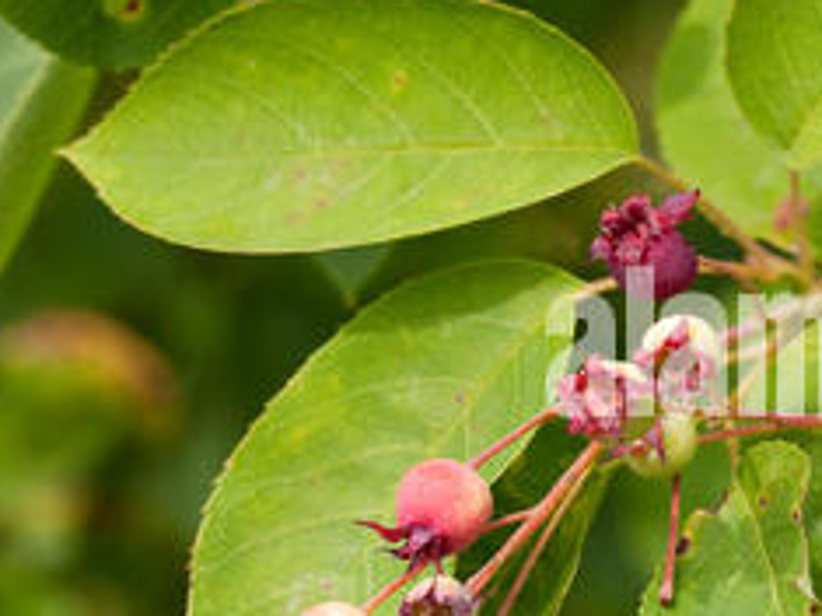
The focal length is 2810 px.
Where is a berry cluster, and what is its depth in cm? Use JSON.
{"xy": [648, 446], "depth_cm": 24.1}
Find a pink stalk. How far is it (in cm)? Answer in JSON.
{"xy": [540, 544], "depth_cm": 24.7}
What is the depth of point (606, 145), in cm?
25.6
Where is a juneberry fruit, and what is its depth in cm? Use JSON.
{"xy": [435, 512], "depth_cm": 23.5}
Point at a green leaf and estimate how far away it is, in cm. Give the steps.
Location: (351, 124)
Opposite edges: (71, 152), (617, 96)
Size in the image = sqrt((617 - 71)^2 + (152 - 96)^2) = 549 px
Real size: about 5.0 cm
Distance = focal length * real size / size in the image = 2810 * 5.0 / 549 = 25.6 cm
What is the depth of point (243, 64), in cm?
25.3
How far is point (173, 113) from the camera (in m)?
0.25
